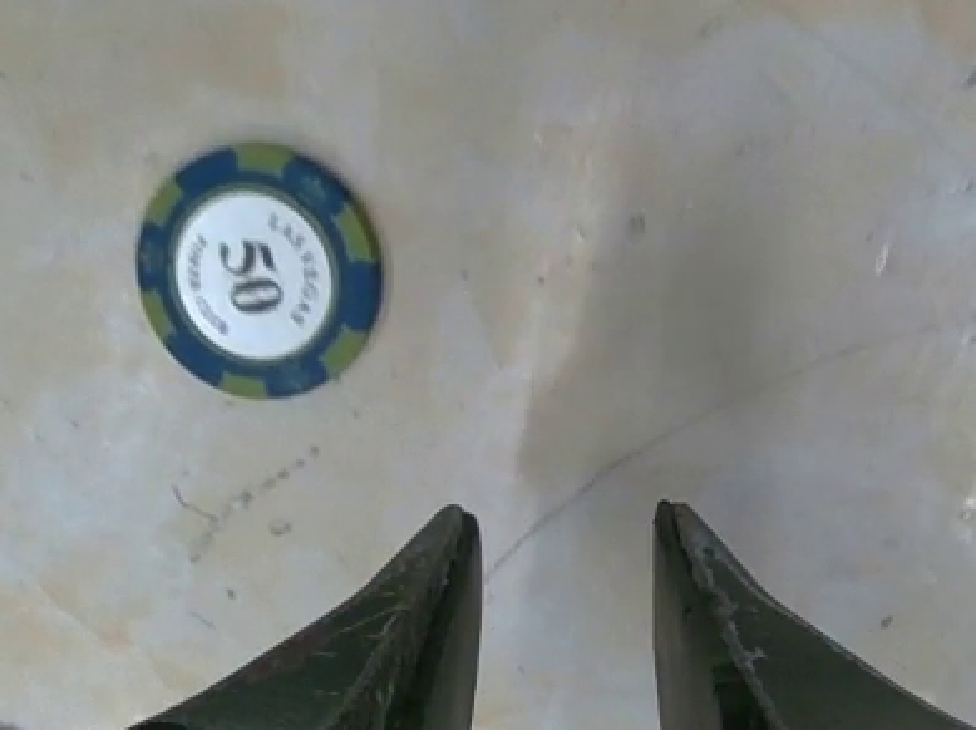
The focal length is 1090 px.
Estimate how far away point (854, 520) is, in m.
0.165
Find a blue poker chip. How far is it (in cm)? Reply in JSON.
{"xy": [259, 244], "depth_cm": 16.9}
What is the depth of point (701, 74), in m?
0.153
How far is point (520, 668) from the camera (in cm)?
18.0
